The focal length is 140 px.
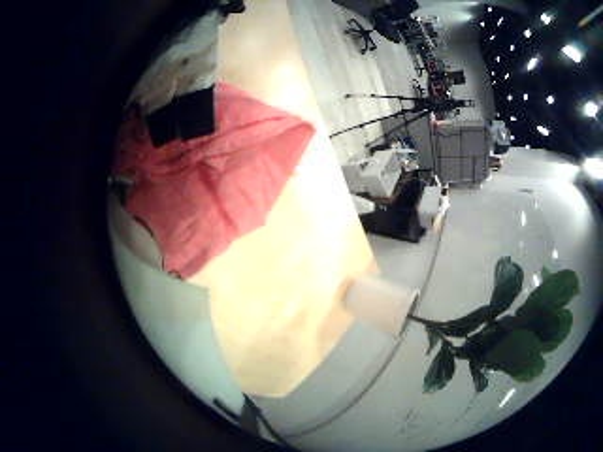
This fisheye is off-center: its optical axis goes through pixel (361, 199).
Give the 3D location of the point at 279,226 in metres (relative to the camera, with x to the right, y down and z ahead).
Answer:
(-0.164, 0.056, 0.256)

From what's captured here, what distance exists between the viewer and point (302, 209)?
296 millimetres

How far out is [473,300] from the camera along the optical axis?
2.078 feet

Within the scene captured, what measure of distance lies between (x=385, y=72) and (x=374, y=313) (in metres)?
3.16

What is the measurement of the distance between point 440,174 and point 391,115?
1.24 metres

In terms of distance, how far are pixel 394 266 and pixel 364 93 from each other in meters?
2.03

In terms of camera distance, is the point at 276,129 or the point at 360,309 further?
the point at 360,309

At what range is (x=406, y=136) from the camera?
6.012 ft

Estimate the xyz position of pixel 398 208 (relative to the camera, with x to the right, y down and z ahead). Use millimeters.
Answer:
(311, 77, 1177)

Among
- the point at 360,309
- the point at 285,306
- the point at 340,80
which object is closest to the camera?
the point at 285,306

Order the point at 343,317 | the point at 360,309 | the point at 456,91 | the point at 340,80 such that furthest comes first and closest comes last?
the point at 456,91 > the point at 340,80 > the point at 343,317 > the point at 360,309

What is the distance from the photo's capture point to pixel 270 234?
0.786 ft

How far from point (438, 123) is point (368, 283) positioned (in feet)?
6.37

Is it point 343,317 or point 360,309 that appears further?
point 343,317

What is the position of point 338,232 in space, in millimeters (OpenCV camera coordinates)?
(-66, 94, 386)

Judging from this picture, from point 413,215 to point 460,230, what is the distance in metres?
0.54

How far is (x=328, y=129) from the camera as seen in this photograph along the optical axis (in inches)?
47.61

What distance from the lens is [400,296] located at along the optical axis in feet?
1.19

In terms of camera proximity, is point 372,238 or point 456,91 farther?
point 456,91

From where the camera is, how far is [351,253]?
0.43 m

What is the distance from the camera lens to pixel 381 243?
1.39m

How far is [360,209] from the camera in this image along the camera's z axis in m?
1.16

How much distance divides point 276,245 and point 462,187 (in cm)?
213.8
